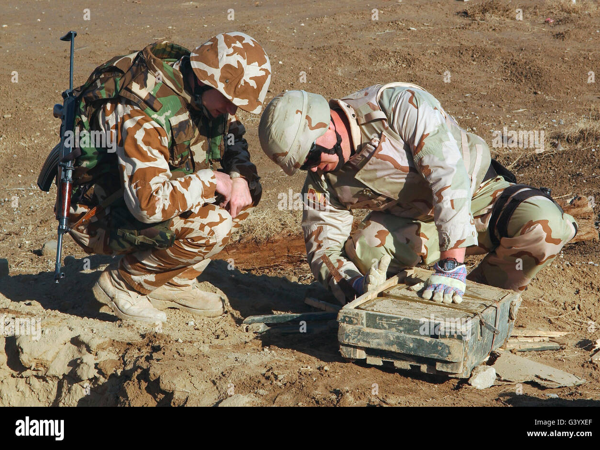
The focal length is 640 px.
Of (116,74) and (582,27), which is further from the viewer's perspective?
(582,27)

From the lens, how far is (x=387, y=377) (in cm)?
317

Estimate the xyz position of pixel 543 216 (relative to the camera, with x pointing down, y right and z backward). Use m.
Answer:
(-0.05, 1.38, -3.60)

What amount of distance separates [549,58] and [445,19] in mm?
2382

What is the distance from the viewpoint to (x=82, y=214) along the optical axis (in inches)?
147

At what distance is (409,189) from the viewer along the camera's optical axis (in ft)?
11.9

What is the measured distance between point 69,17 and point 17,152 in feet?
15.3

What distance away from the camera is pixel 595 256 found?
5045 mm

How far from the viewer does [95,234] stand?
383 centimetres

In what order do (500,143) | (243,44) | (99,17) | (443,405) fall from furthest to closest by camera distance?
(99,17) > (500,143) > (243,44) > (443,405)

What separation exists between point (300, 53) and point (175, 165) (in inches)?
284

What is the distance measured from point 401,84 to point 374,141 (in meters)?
0.40

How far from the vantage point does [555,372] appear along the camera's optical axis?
3.37m

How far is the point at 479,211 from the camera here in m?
3.85

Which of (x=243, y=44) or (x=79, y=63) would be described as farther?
(x=79, y=63)

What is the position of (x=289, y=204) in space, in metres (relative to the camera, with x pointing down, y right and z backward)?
(-0.21, -0.10, -6.31)

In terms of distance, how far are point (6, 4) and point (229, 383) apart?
11.5 m

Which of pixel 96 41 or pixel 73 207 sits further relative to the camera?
pixel 96 41

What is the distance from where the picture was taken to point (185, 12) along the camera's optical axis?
11903 millimetres

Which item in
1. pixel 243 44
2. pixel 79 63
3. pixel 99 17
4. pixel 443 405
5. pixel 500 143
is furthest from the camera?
pixel 99 17

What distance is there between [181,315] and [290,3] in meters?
9.83

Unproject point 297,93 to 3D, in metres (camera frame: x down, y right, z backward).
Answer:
(-0.69, -0.02, -3.33)

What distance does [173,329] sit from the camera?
3.90 m
